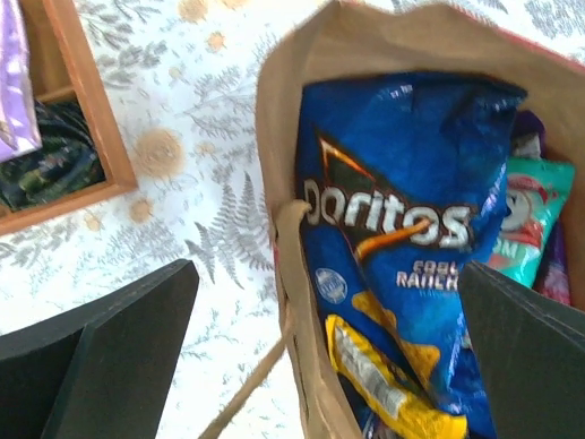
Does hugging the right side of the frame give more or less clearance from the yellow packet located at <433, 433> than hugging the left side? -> Less.
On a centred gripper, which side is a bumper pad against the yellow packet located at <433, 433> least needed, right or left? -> Left.
